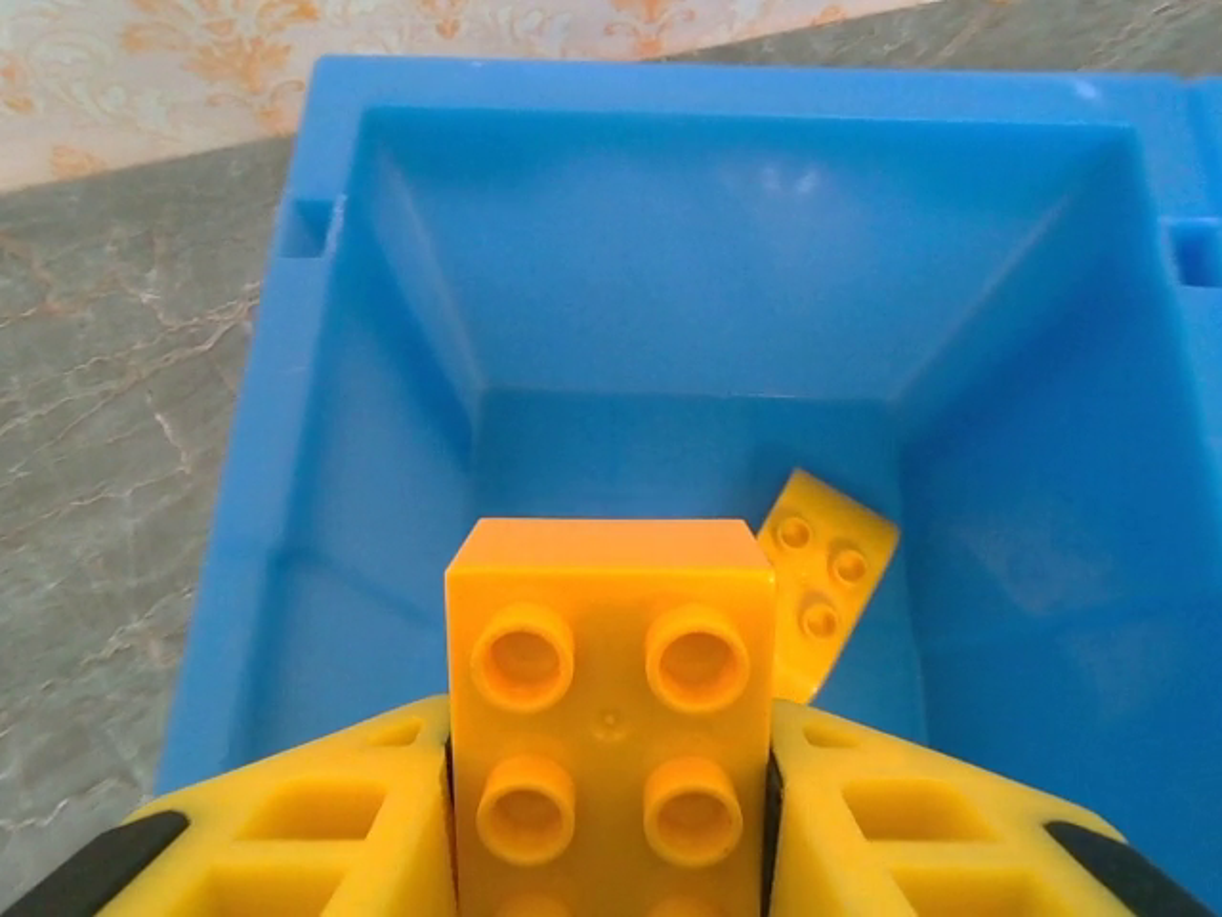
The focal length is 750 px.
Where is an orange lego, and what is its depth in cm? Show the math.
Position in the image: (613, 640)
Opposite edges: (451, 718), (768, 718)
Apparent size = 768 − 451 = 317 px
Actual size ≈ 3.1 cm
Distance = focal length × actual size ÷ apparent size = 750 × 3.1 ÷ 317 = 7.3 cm
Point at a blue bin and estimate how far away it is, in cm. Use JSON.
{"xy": [566, 287], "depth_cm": 17.5}
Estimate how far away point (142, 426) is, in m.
0.229
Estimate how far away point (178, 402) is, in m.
0.232
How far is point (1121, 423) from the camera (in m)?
0.125
